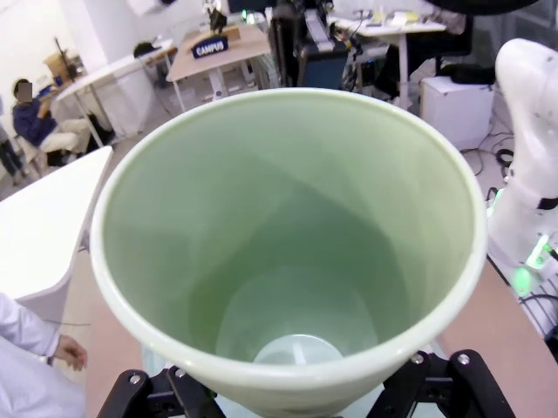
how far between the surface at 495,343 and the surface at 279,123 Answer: 365 millimetres
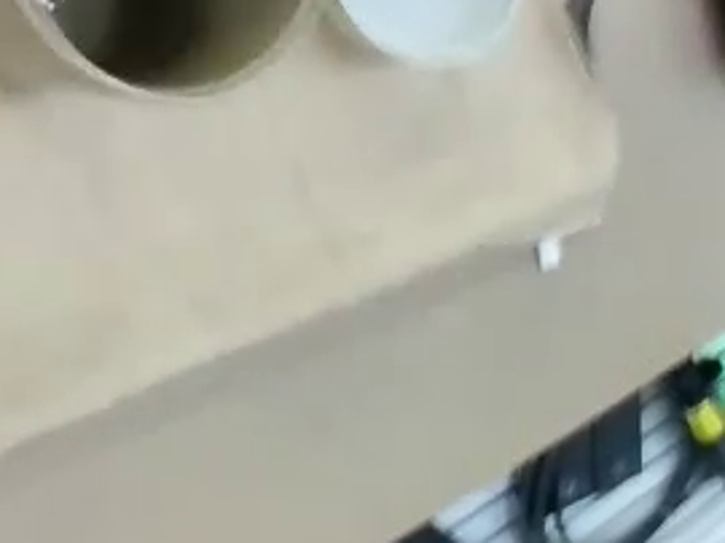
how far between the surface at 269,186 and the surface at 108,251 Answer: 80 millimetres
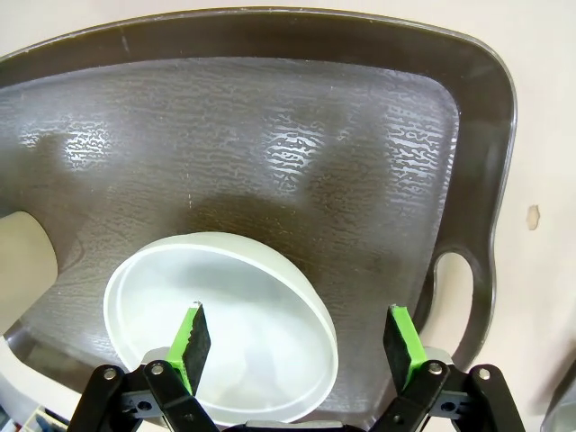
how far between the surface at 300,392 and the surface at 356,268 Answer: 73 millimetres
